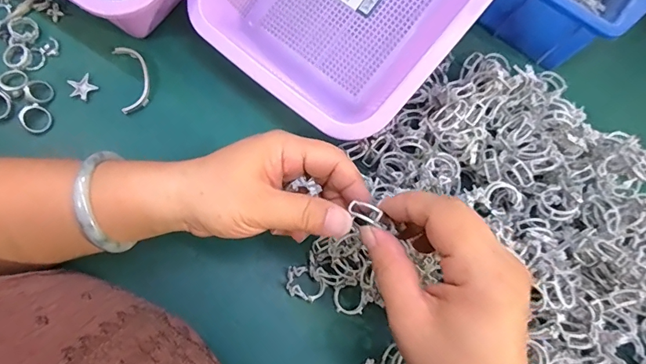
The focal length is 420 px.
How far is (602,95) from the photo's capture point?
17.09 inches

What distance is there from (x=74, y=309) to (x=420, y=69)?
0.273 m

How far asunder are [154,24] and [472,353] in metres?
0.349

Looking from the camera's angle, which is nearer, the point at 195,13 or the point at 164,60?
the point at 195,13

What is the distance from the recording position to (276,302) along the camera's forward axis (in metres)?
0.330

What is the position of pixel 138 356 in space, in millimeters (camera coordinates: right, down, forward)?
(-105, 98, 222)

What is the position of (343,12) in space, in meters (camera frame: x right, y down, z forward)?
(0.015, -0.152, 0.380)

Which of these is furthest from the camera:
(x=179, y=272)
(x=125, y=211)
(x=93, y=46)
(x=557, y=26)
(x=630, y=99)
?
(x=630, y=99)

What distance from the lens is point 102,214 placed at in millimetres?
238

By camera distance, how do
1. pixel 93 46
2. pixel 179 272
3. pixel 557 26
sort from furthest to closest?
pixel 557 26
pixel 93 46
pixel 179 272

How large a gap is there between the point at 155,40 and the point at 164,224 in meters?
0.205

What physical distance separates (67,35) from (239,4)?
0.524ft

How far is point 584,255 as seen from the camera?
331 millimetres

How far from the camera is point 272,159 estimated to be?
0.242 metres

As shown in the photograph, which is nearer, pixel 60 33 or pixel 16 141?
pixel 16 141

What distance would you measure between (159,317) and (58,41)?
0.873 feet

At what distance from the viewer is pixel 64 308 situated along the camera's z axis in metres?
0.218

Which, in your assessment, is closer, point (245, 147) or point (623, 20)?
point (245, 147)

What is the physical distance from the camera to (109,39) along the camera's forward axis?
35.1 cm

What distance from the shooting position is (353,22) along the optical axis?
0.380m

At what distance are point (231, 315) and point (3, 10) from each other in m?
0.344

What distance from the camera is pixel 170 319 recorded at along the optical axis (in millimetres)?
278

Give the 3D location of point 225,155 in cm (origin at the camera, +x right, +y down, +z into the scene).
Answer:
(-5.9, -1.6, 24.2)
